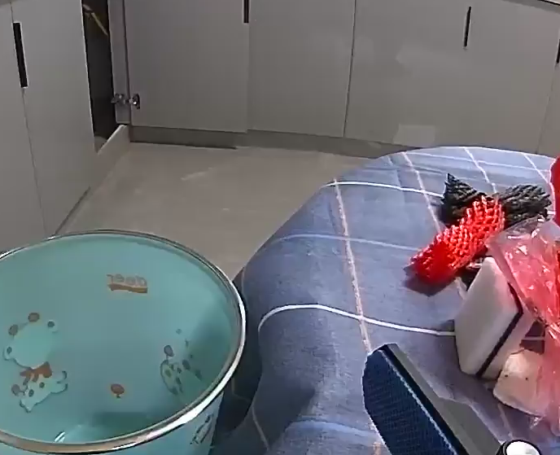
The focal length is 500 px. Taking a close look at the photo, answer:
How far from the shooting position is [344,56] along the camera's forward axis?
175.7 centimetres

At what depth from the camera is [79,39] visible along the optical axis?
1.247 m

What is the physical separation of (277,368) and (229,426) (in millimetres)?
99

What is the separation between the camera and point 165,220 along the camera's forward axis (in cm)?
150.2

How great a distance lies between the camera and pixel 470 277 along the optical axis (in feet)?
1.253

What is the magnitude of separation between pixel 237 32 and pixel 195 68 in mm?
213

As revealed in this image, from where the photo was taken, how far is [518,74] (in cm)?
175.3

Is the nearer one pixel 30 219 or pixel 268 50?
pixel 30 219

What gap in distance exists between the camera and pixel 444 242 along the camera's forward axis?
1.171 feet

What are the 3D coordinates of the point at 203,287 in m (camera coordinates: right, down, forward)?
(-0.060, 0.048, 0.393)

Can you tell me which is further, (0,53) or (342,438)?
(0,53)

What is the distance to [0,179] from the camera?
93.9cm

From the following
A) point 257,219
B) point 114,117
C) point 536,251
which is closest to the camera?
point 536,251

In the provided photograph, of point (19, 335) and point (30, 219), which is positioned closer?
point (19, 335)

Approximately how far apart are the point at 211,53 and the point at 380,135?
71.8cm

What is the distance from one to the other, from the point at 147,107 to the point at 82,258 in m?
1.571

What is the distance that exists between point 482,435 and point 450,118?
1.951 m

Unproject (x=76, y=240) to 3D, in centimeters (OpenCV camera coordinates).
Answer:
(-17.3, 1.2, 40.6)

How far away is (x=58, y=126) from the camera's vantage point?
3.919 feet

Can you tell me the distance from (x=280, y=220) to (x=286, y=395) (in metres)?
1.312

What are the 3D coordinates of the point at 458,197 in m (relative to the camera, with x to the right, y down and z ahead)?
(0.166, -0.026, 0.442)

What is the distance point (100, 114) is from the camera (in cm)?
181.7

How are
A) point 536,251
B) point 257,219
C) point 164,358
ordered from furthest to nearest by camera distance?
point 257,219
point 164,358
point 536,251
